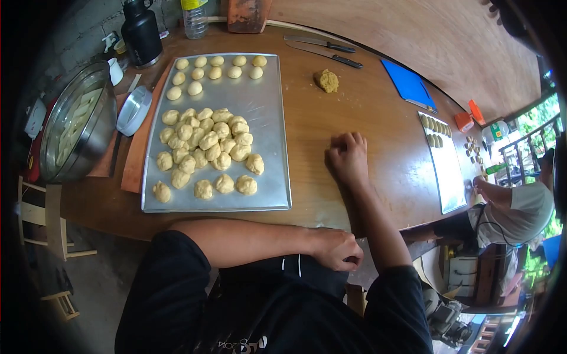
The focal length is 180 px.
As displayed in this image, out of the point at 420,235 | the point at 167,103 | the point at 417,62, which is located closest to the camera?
the point at 167,103

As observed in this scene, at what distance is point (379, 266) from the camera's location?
0.345 m

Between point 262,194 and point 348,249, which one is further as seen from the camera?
point 262,194

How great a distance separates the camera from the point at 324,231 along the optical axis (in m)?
0.355

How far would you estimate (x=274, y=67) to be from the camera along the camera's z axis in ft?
1.489

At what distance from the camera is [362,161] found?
1.297 feet

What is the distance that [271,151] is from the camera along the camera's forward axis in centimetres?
38.8

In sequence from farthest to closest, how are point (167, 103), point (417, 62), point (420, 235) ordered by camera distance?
point (420, 235) > point (417, 62) > point (167, 103)

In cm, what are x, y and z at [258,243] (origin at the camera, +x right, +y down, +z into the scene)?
(-5.5, 11.0, 29.0)

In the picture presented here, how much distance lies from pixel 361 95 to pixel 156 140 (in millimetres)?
624

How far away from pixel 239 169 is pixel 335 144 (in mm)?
245

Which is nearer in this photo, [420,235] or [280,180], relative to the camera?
[280,180]

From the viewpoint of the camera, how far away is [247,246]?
0.280 metres

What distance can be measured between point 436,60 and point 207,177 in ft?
3.734

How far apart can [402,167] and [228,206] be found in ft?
1.716

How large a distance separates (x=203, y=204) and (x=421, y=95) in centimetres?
104.5

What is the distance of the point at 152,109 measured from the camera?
338mm

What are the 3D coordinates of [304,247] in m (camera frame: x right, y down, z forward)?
(0.024, 0.128, 0.318)

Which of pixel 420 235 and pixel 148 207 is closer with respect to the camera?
pixel 148 207

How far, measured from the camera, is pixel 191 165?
314 mm

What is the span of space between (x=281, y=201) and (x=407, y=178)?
0.432 metres

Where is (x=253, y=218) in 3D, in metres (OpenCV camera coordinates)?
(-0.079, 0.085, 0.364)

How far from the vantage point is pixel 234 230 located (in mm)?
289
